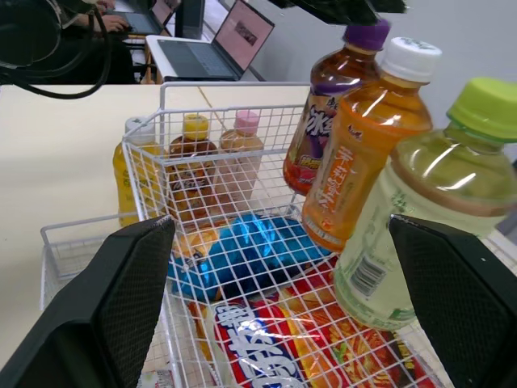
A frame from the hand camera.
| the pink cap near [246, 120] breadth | 28mm. |
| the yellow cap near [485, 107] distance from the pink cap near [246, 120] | 277mm. |
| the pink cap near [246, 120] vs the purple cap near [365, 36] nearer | The purple cap. |
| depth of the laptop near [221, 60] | 1203mm. |
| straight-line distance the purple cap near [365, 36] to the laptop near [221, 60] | 1092mm. |
